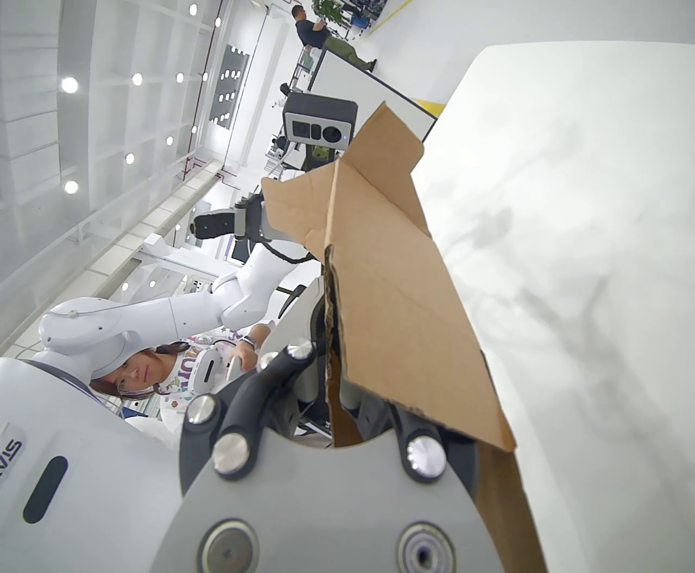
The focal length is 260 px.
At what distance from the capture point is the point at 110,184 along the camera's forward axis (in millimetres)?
4601

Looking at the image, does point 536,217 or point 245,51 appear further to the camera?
point 245,51

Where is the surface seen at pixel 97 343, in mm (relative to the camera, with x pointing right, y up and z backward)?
(-408, -119, -416)

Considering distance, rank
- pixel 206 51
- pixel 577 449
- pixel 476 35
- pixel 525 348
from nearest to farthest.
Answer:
pixel 577 449 → pixel 525 348 → pixel 476 35 → pixel 206 51

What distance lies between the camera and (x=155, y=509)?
319 millimetres

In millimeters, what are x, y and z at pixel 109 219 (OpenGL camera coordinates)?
(-4436, 1049, -4811)

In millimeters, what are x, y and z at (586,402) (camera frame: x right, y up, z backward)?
(187, -97, -175)

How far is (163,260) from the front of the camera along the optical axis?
16.911 feet

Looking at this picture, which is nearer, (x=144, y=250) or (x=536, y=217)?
(x=536, y=217)

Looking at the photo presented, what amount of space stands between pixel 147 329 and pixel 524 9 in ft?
7.068

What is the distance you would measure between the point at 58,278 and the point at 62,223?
3.047ft

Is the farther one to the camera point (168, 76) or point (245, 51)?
point (245, 51)

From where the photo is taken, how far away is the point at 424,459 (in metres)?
0.055

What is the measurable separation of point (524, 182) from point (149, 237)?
249.80 inches

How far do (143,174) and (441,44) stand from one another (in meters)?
6.063

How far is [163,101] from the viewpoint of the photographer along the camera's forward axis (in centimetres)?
507.3

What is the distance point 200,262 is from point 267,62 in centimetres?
467.5

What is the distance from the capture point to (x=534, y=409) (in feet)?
0.685

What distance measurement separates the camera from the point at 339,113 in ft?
0.738

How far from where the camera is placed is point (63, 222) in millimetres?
3901

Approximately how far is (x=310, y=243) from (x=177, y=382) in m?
0.958

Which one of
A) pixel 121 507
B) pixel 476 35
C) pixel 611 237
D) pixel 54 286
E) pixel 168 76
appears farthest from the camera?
pixel 168 76

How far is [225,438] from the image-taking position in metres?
0.058
